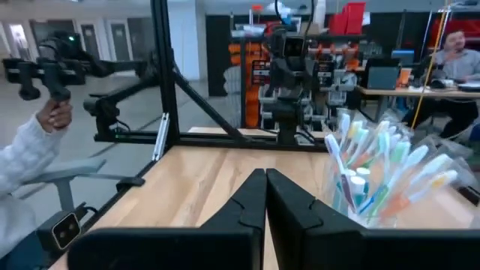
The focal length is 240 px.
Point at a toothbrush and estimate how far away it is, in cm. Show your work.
Pixel: (331, 142)
Opposite edges: (328, 135), (355, 208)
Span in the image = √((355 - 328)² + (208 - 135)²) = 78 px
Physical span ≈ 12.0 cm
Depth = focal length · physical span / span in the image = 240 · 12.0 / 78 = 36.9 cm
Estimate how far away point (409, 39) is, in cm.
409.2
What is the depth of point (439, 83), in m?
2.102
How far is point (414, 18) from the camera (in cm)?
399.0
